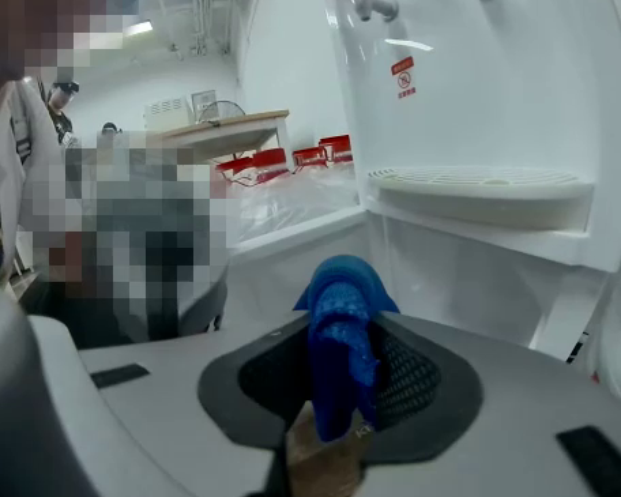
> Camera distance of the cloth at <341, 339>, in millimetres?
87 mm
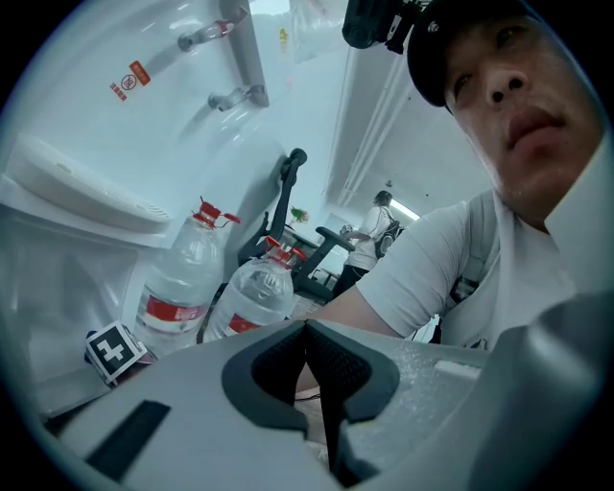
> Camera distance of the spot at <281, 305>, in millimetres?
504 mm
